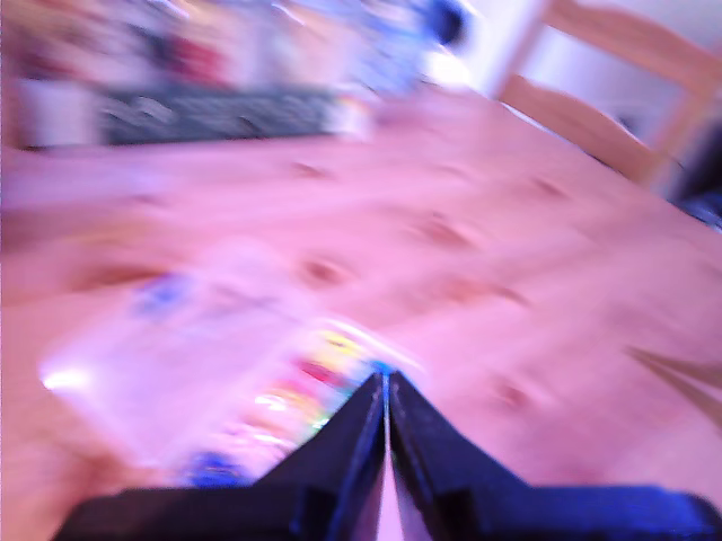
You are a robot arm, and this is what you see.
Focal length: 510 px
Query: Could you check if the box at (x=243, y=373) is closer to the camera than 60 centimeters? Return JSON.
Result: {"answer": true}
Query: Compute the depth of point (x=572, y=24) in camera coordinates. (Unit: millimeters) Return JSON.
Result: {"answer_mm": 771}
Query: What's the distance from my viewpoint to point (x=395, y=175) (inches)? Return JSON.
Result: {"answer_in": 19.7}
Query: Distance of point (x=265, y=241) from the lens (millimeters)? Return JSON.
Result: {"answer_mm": 364}
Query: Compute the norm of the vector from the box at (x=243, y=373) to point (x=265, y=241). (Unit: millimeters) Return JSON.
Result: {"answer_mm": 123}
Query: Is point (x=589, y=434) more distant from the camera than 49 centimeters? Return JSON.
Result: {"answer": false}
